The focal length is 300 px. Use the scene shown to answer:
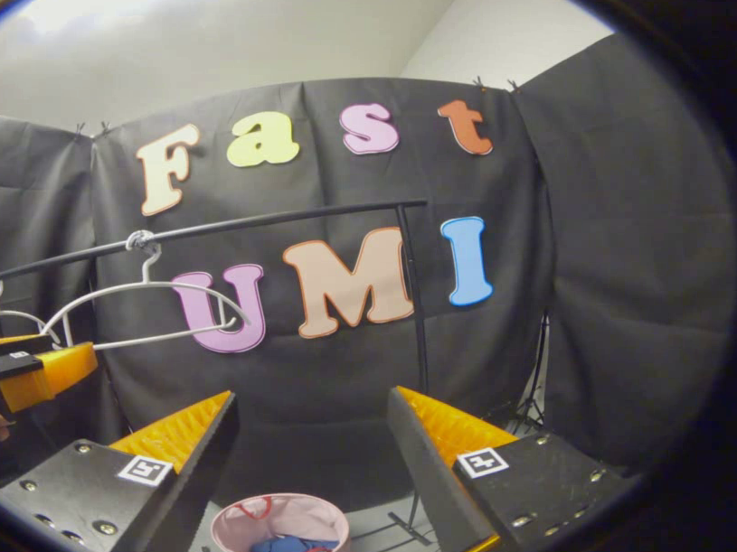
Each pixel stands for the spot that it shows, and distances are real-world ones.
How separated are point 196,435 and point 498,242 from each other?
991 millimetres

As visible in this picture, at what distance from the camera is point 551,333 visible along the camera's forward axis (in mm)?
940

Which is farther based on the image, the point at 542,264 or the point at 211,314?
the point at 542,264

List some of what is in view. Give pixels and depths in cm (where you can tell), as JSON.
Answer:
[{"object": "black rail", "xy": [198, 230], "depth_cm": 40.7}, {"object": "grey floor", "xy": [379, 531]}, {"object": "blue garment", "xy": [282, 548]}, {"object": "pink laundry hamper", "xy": [279, 513]}]

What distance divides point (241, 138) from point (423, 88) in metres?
0.762

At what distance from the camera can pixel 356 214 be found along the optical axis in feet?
2.762

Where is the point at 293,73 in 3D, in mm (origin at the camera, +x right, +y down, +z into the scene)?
(-251, -957, 885)

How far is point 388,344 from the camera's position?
0.865 metres

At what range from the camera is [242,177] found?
0.796m

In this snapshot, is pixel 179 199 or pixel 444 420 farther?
pixel 179 199

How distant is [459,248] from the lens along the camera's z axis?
87.3 cm

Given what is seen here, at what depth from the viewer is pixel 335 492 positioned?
0.787m

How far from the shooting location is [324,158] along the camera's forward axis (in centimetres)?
84.5

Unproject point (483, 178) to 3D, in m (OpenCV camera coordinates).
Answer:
(0.424, -0.383, 0.917)

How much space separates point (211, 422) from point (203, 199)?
2.872 feet

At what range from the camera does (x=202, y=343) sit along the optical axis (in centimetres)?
76.8

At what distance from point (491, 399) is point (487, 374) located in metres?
0.134
